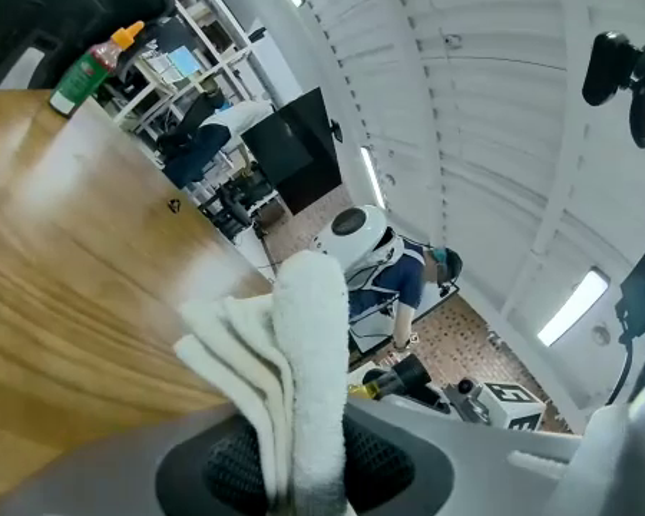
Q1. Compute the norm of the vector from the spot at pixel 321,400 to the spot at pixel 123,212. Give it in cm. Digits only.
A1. 34.1

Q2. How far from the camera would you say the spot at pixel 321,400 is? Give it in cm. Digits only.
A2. 7.7

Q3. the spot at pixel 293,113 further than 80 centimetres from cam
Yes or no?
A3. yes

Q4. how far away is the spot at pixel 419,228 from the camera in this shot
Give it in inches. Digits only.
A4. 162.8

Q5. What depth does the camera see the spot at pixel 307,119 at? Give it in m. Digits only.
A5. 1.594

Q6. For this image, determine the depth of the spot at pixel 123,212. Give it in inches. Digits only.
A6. 9.2

